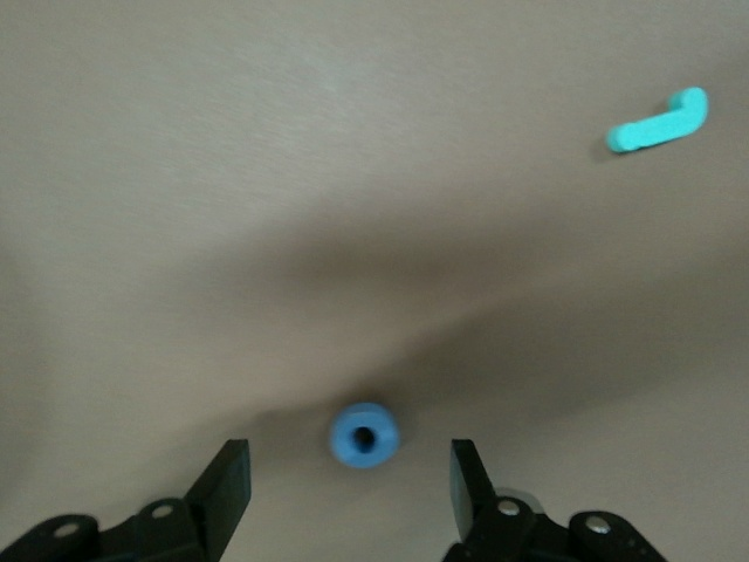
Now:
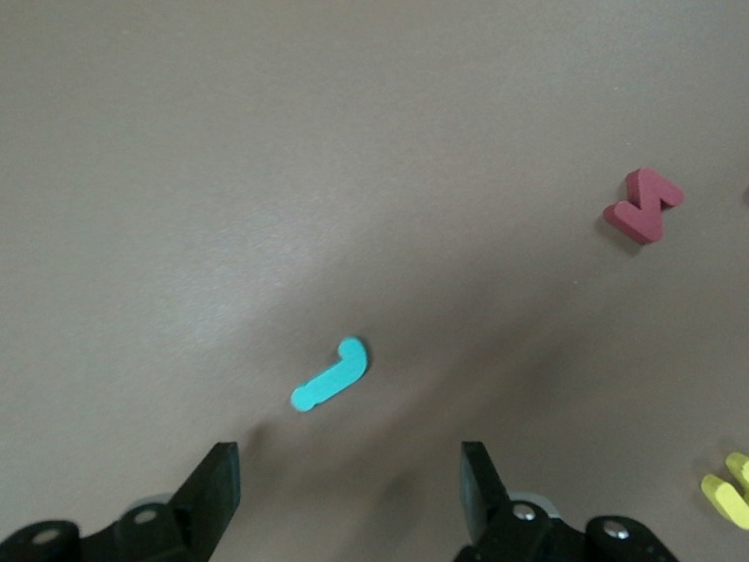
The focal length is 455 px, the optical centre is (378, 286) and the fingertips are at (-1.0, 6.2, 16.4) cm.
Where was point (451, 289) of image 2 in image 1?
out of view
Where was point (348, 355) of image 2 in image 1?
[689, 105]
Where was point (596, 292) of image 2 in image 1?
out of view
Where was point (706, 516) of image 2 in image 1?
out of view
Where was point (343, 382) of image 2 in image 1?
[676, 131]
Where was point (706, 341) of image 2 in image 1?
out of view
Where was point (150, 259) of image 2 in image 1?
out of view
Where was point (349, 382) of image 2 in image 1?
[681, 133]
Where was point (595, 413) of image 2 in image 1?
out of view
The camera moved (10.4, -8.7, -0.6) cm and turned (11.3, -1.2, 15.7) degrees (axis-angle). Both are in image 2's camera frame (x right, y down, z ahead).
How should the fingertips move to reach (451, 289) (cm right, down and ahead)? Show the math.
In image 1: out of view, so can't triangulate
Depth by eye ~ 18.2 cm
Right of the camera = (x - centre x) * depth / focal length = (451 - 378) * 18.2 / 455 = 2.9 cm
Down from the camera = (y - centre y) * depth / focal length = (289 - 286) * 18.2 / 455 = 0.1 cm
From the fingertips = (right, down, depth) - fingertips = (2.9, 0.1, 18.2) - (-1.0, 6.2, 16.4) = (3.9, -6.1, 1.8) cm
Between the fingers? no
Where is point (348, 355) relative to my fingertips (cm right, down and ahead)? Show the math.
In image 1: (689, 105)
Lens distortion: small
Corrected for the turn = (689, 105) rotated by (-11.3, 1.2, -15.7) degrees = (634, 128)
Shift in x = 634 - 348 = 286 px
Pixels from centre = 634 - 378 = 256 px
Depth = (focal length * move right - pixels from centre * move ahead) / shift = (455 * 10.4 - 256 * (-0.6)) / 286 = (4732 - (-153.6)) / 286 = 4885.6 / 286 = 17.1 cm
Right of the camera = (x - centre x) * depth / focal length = (348 - 378) * 17.1 / 455 = -1.1 cm
Down from the camera = (y - centre y) * depth / focal length = (355 - 286) * 17.1 / 455 = 2.6 cm
From the fingertips = (right, down, depth) - fingertips = (-1.1, 2.6, 17.1) - (-1.0, 6.2, 16.4) = (-0.1, -3.6, 0.7) cm
Between the fingers? no
